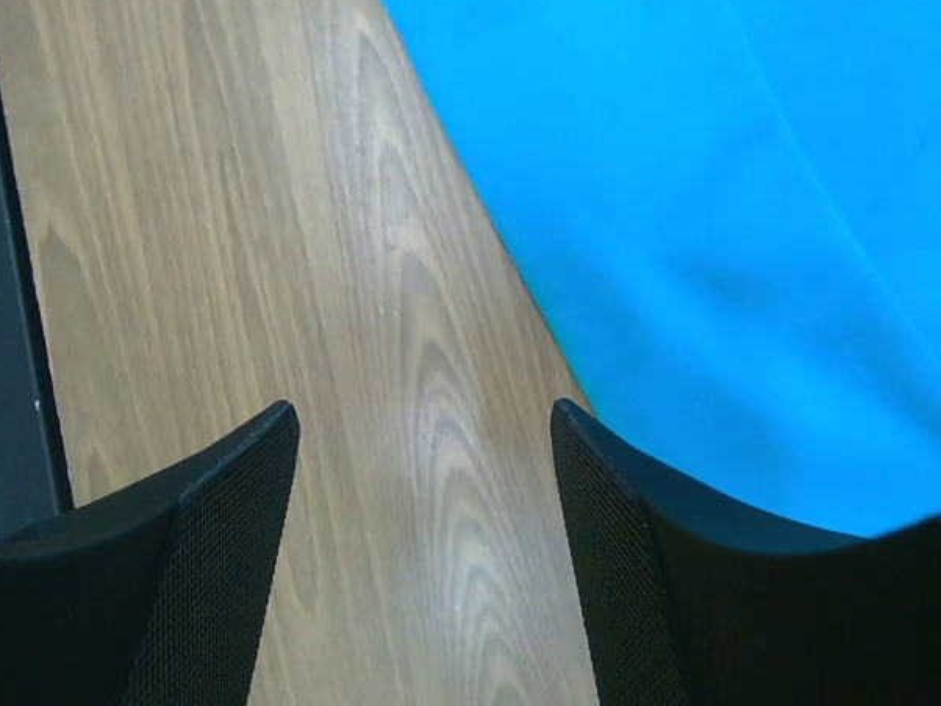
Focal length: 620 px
Centering the tool tip on the teal cloth at pixel x=696, y=139 calls for a sideways translation of 4 inches to the right.
The estimated depth of the teal cloth at pixel x=696, y=139 from the camera is 8 inches.
